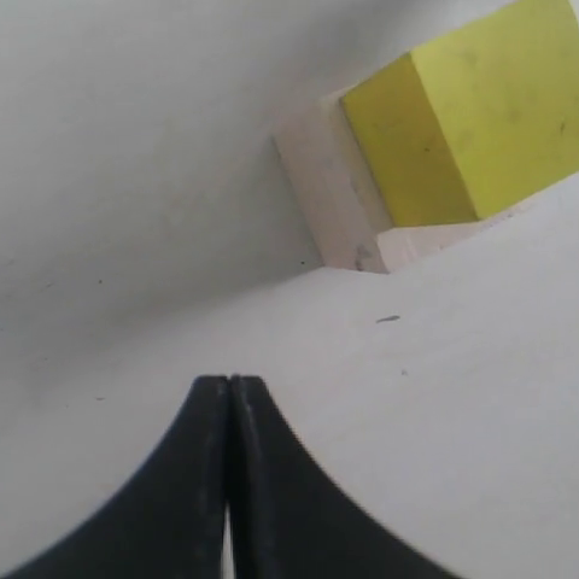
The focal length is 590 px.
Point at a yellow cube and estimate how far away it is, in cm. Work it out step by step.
Location: (493, 111)
Edges: (446, 35), (521, 199)
Size in pixels = sqrt((521 - 446)^2 + (199 - 35)^2) = 180 px
True size: about 5.8 cm
Distance from the camera = focal length * true size / size in pixels = 590 * 5.8 / 180 = 19.0 cm
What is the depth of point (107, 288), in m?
0.31
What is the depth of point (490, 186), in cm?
19.1
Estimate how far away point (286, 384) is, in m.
0.33
